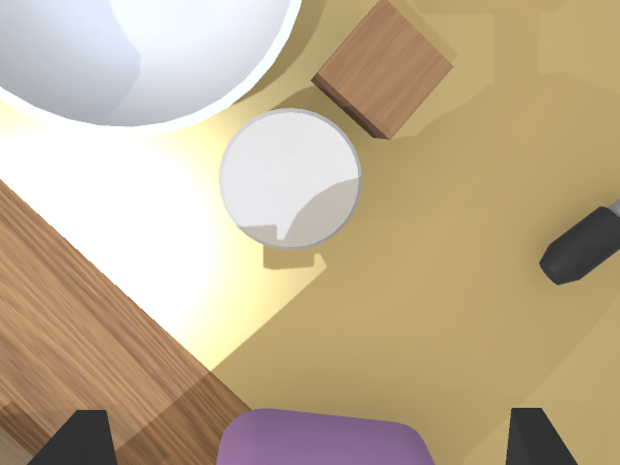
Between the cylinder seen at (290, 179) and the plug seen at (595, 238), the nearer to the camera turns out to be the cylinder.
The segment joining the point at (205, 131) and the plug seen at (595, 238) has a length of 142 millimeters.
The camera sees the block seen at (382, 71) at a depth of 160 millimeters.
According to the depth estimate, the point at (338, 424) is 205 millimeters from the camera.
